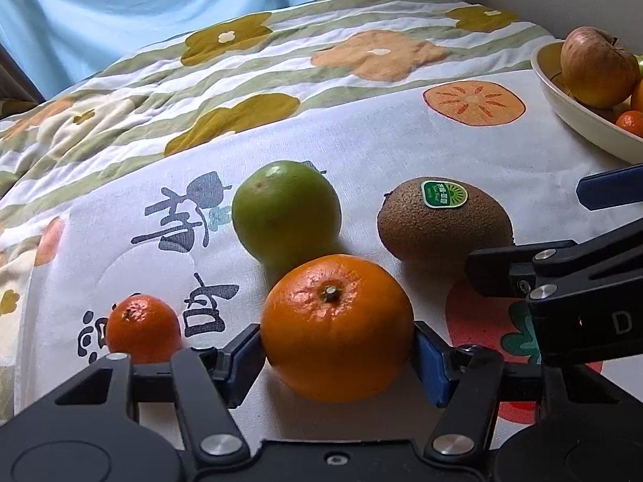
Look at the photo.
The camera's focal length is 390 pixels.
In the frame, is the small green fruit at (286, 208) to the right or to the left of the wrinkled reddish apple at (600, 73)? Left.
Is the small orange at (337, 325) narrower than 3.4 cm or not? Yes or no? No.
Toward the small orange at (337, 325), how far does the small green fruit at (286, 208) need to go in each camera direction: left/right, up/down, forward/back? Right by 2.2 cm; down by 4.1 cm; back by 5.3 cm.
